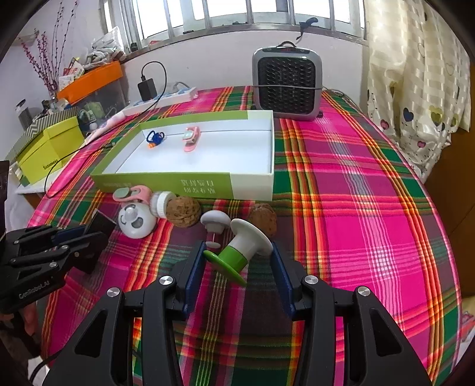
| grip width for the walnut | 3.2 cm |
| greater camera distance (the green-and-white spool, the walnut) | The walnut |
